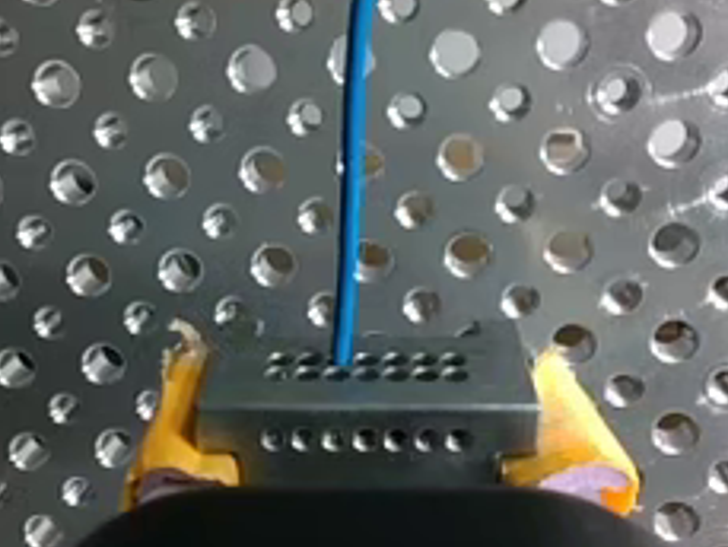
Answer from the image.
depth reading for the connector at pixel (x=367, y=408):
11.8cm
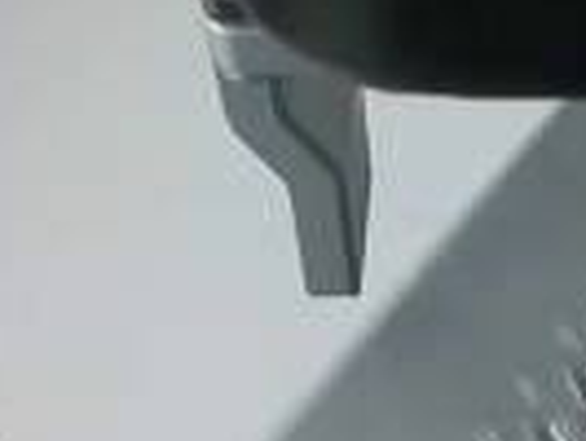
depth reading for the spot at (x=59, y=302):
40.5cm
